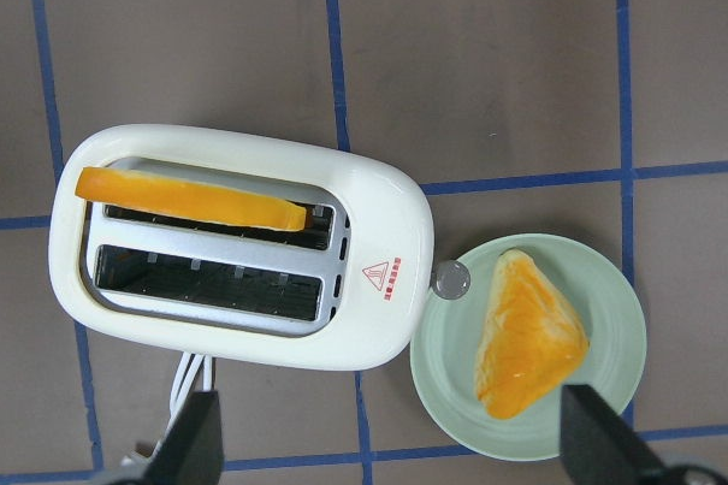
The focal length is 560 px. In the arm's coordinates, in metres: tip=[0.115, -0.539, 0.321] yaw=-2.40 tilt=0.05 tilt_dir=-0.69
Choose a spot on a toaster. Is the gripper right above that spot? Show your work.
Toaster: at (325, 296)
Going straight down, the gripper lands at: (369, 283)
Offset right in the picture: about -0.026 m
Offset up in the picture: about -0.009 m
Picture right, in the arm's axes = (cos(yaw), sin(yaw)) = (cos(-2.40), sin(-2.40)) = (-0.737, -0.675)
Picture up, in the arm's axes = (-sin(yaw), cos(yaw)) = (0.675, -0.737)
Move = offset right * picture right + offset up * picture up = -0.026 * (-0.737, -0.675) + (-0.009) * (0.675, -0.737) = (0.013, 0.024) m
New position = tip + move = (0.115, -0.539) + (0.013, 0.024) = (0.128, -0.515) m
Length of the move = sqrt(0.013^2 + 0.024^2) = 0.027 m
Lined up (within 0.02 m)? 0.027 >= 0.02, so no
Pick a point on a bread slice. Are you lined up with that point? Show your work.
Bread slice: at (533, 344)
Going straight down, the gripper lands at: (369, 283)
Offset right in the picture: about 0.131 m
Offset up in the picture: about -0.077 m
Picture right, in the arm's axes = (cos(yaw), sin(yaw)) = (cos(-2.40), sin(-2.40)) = (-0.737, -0.675)
Picture up, in the arm's axes = (-sin(yaw), cos(yaw)) = (0.675, -0.737)
Move = offset right * picture right + offset up * picture up = 0.131 * (-0.737, -0.675) + (-0.077) * (0.675, -0.737) = (-0.149, -0.032) m
New position = tip + move = (0.115, -0.539) + (-0.149, -0.032) = (-0.034, -0.571) m
Length of the move = sqrt((-0.149)^2 + (-0.032)^2) = 0.152 m
Lined up (within 0.02 m)? 0.152 >= 0.02, so no
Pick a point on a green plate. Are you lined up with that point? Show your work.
Green plate: at (443, 350)
Going straight down, the gripper lands at: (369, 283)
Offset right in the picture: about 0.069 m
Offset up in the picture: about -0.097 m
Picture right, in the arm's axes = (cos(yaw), sin(yaw)) = (cos(-2.40), sin(-2.40)) = (-0.737, -0.675)
Picture up, in the arm's axes = (-sin(yaw), cos(yaw)) = (0.675, -0.737)
Move = offset right * picture right + offset up * picture up = 0.069 * (-0.737, -0.675) + (-0.097) * (0.675, -0.737) = (-0.116, 0.025) m
New position = tip + move = (0.115, -0.539) + (-0.116, 0.025) = (-0.001, -0.514) m
Length of the move = sqrt((-0.116)^2 + 0.025^2) = 0.119 m
Lined up (within 0.02 m)? 0.119 >= 0.02, so no
